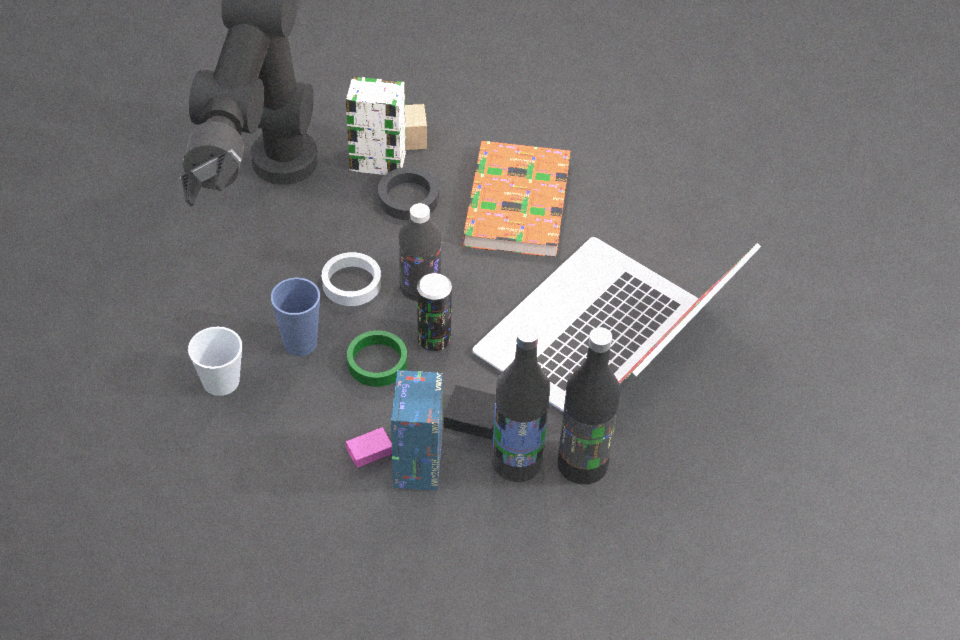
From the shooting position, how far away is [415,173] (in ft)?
8.45

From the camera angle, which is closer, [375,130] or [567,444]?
[567,444]

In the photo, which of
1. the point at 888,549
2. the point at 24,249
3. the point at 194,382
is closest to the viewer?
the point at 888,549

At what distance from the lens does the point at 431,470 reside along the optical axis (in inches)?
84.45

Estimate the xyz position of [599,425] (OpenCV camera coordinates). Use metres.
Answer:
(0.168, 0.148, 2.087)

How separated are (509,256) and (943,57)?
997mm

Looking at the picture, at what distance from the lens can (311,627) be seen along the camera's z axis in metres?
2.04

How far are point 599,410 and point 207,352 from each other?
633 millimetres

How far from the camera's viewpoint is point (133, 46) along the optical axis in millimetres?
2806

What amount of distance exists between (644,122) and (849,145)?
1.218ft

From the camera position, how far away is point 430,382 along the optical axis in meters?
2.10

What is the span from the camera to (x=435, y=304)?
226.1cm

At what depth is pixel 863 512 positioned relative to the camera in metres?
2.18

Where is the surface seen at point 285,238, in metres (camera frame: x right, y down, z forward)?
(-0.327, -0.137, 2.501)

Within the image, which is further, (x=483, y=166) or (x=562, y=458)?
(x=483, y=166)

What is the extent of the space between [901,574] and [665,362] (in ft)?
1.60

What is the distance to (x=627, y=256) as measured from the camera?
2479mm
